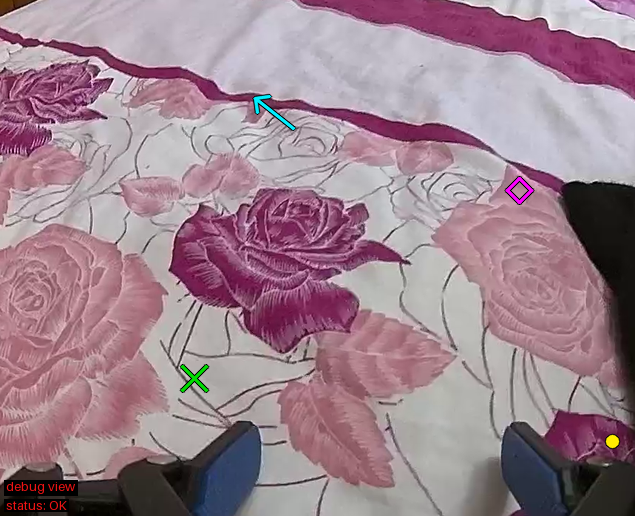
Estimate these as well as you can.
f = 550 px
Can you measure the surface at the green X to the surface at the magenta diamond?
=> approximately 7.6 in
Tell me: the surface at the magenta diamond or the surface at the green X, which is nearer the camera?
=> the surface at the green X
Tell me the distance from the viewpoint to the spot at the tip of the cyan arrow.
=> approximately 13.6 in
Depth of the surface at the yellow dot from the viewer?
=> approximately 6.7 in
